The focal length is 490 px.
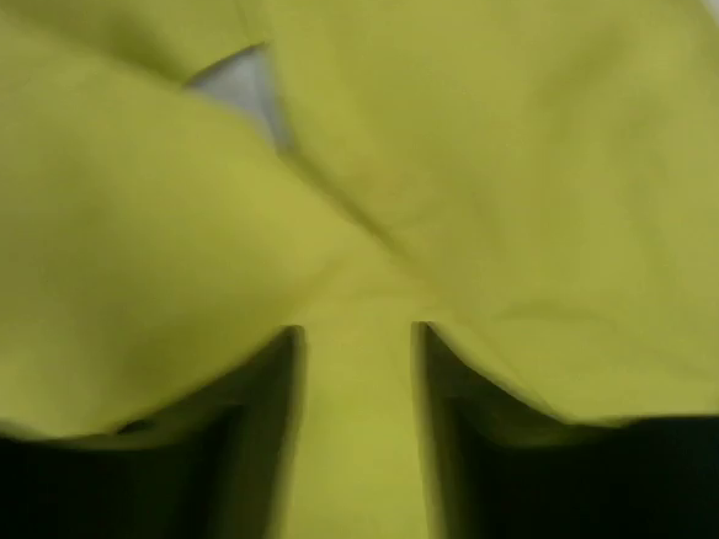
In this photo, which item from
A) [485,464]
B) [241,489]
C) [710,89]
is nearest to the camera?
[485,464]

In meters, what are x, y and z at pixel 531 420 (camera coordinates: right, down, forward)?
(0.027, 0.024, 0.075)

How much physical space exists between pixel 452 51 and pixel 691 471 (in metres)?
0.32

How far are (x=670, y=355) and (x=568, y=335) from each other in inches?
2.66

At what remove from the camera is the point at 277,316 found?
32.3 cm

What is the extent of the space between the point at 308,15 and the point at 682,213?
0.28m

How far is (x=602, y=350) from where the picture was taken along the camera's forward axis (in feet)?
1.00

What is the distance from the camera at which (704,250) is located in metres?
0.30

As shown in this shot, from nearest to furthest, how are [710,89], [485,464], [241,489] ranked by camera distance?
[485,464] < [241,489] < [710,89]

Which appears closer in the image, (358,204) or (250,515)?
(250,515)

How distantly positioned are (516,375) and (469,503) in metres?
0.27

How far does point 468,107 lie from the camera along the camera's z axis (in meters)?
0.31

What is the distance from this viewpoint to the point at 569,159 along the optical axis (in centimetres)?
30.3

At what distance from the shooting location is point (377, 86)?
0.31 m

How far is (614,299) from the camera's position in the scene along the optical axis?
304 mm

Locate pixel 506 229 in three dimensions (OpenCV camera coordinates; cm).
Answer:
(9.4, -2.6, 30.8)

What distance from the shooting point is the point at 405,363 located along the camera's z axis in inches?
12.39

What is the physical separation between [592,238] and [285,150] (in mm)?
207

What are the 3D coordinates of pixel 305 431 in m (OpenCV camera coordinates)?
(-0.035, 0.107, 0.322)

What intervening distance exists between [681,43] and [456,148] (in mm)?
160

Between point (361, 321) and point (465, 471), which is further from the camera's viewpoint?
point (361, 321)

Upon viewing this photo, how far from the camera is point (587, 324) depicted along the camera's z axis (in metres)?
0.30
